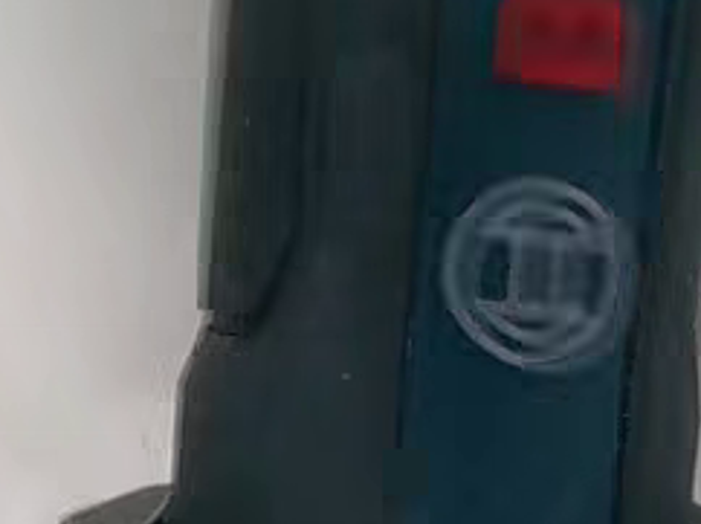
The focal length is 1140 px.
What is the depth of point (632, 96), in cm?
6.9
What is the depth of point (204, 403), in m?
0.077
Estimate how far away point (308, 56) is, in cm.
6.8
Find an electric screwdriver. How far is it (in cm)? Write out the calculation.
Pixel: (430, 519)
Opposite edges: (191, 358), (696, 401)
Apparent span = √((696 − 191)² + (401 − 358)²) = 507 px
Actual span ≈ 3.4 cm
Distance from the camera = focal length × actual span / apparent span = 1140 × 3.4 / 507 = 7.6 cm
